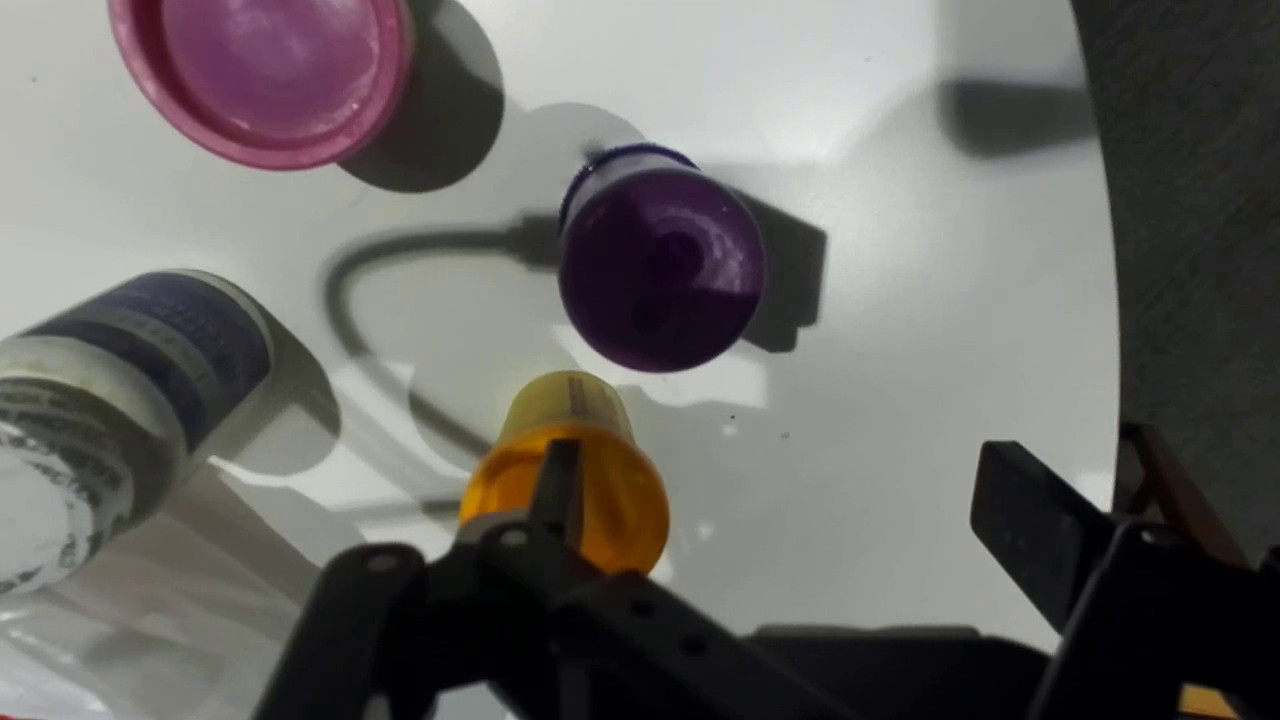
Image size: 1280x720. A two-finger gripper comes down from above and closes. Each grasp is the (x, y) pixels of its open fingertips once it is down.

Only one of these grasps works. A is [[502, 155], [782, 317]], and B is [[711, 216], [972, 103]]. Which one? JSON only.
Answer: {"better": "A", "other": "finger_hits_object"}

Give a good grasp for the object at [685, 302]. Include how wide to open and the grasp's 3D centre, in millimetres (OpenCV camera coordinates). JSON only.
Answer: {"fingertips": [[525, 293], [777, 192]], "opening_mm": 68, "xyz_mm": [2, -30, 183]}

